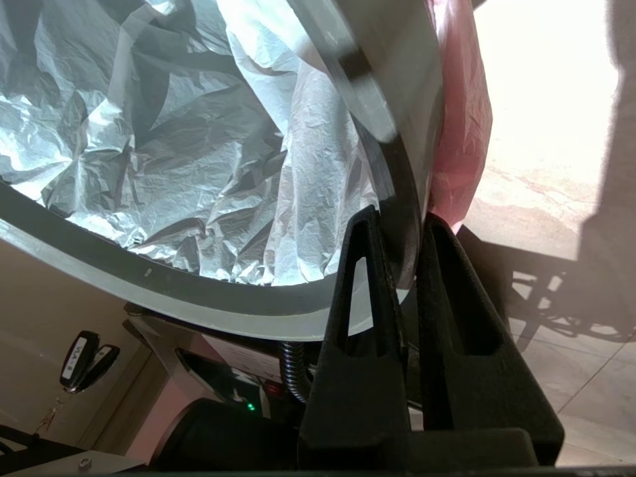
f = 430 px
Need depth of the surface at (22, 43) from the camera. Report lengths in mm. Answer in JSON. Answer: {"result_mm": 209}
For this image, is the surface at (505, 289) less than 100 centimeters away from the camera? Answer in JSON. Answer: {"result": true}
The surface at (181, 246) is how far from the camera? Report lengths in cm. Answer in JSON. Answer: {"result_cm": 22.3}
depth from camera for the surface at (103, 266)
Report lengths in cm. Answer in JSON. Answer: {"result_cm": 22.3}
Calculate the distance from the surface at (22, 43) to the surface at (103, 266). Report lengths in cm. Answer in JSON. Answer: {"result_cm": 10.6}
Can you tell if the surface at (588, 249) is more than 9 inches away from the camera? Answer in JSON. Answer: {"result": true}
